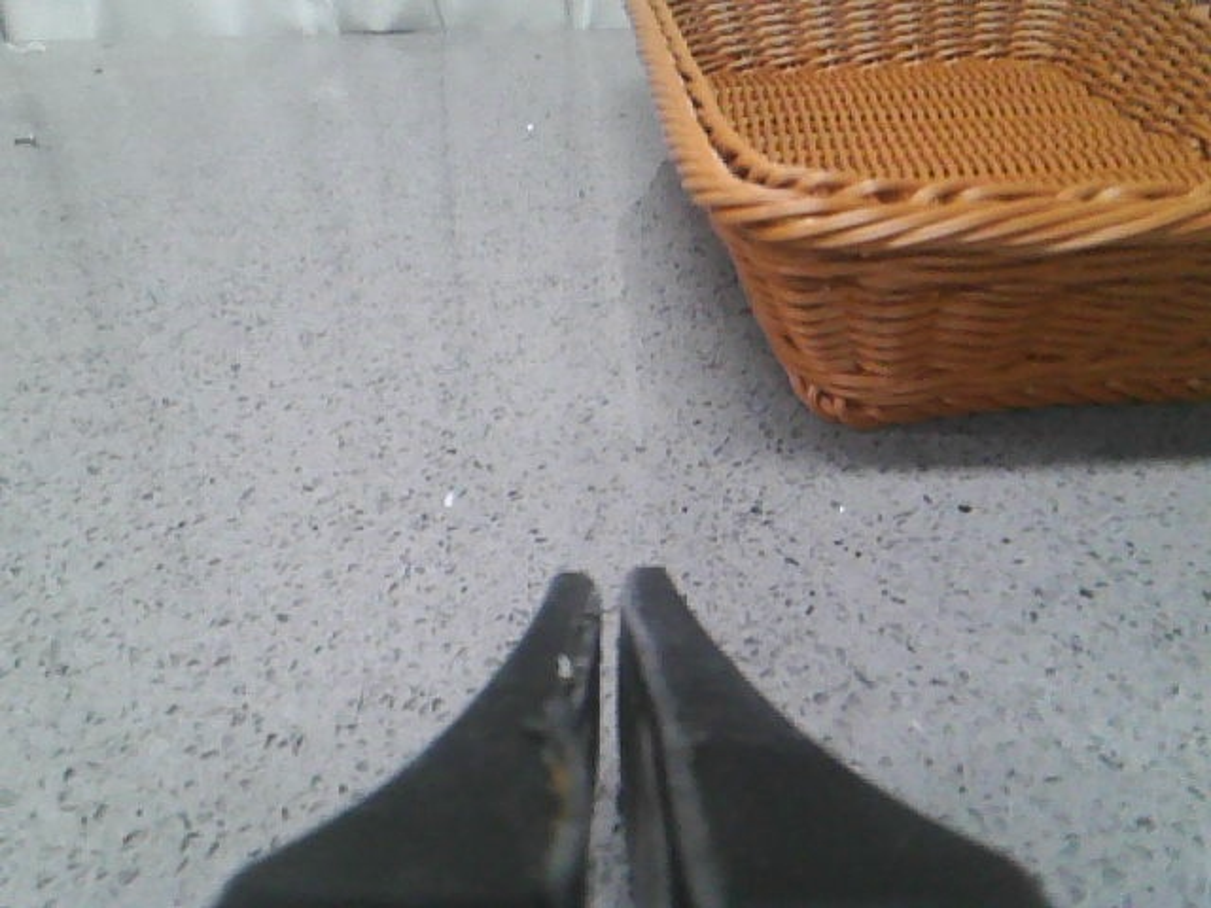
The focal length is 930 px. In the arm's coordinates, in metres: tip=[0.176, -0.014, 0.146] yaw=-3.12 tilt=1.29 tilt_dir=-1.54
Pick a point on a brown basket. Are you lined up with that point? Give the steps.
Brown basket: pixel (956, 193)
Going straight down, the gripper lands at: (599, 859)
Error right in the picture ≈ 0.065 m
Error up in the picture ≈ 0.091 m
Picture right, in the arm's axes = (cos(yaw), sin(yaw)) = (cos(-3.12), sin(-3.12)) = (-1.000, -0.022)
Picture up, in the arm's axes = (-sin(yaw), cos(yaw)) = (0.022, -1.000)
Move = error right · picture right + error up · picture up = 0.065 · (-1.000, -0.022) + 0.091 · (0.022, -1.000) = (-0.063, -0.092) m
Goal = tip + move = (0.176, -0.014) + (-0.063, -0.092) = (0.113, -0.106) m
Distance to move = √((-0.063)² + (-0.092)²) = 0.112 m
Lined up (within 0.02 m)? 0.112 ≥ 0.02, so no
